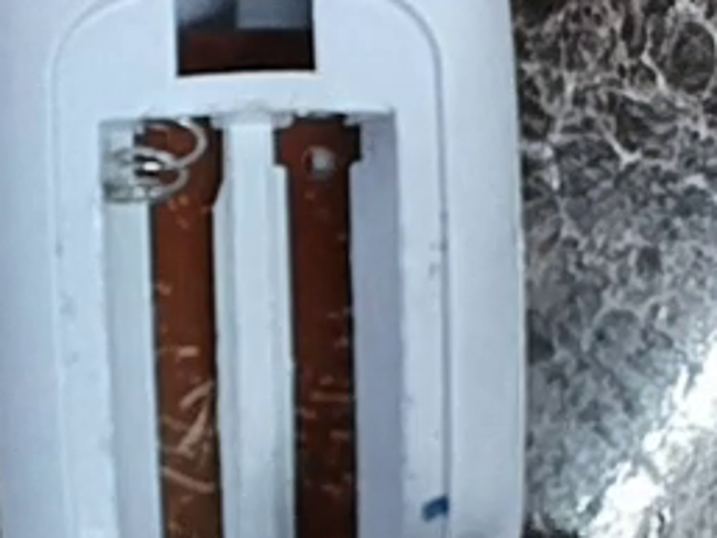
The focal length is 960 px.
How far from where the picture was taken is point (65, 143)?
0.067 m

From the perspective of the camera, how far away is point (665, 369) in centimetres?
9.6

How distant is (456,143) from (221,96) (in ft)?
0.058

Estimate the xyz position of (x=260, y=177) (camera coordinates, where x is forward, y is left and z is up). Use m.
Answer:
(0.072, 0.007, 0.007)

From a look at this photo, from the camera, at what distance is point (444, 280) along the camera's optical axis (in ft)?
0.234

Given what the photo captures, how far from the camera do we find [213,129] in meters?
0.071

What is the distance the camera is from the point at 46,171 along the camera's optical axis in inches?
2.65

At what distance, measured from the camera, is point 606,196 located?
95 millimetres

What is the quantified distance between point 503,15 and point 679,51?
30 millimetres

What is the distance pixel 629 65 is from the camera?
0.096m

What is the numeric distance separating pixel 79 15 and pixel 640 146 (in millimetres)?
57

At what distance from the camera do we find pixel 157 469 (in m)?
0.072

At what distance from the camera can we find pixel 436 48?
71mm

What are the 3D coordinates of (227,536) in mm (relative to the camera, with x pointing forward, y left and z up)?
(73, 10, -21)

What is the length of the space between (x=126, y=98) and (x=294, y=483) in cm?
3.2

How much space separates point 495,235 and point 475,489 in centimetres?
2.0

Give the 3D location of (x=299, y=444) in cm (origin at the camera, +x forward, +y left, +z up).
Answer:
(7.4, 0.5, -1.4)
